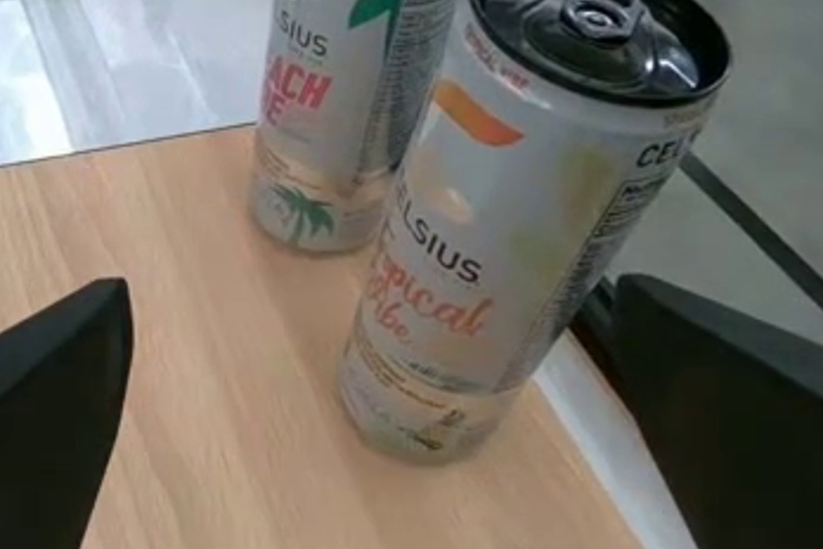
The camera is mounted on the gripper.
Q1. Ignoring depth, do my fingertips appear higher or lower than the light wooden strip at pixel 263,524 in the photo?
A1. Higher

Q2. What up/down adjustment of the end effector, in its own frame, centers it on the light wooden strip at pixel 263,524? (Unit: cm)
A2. 12.1cm down

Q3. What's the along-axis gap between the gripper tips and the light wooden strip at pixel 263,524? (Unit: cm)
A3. ~8.9cm

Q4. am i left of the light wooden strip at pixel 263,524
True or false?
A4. False

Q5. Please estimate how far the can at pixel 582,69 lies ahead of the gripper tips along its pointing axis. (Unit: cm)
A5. ~5.5cm

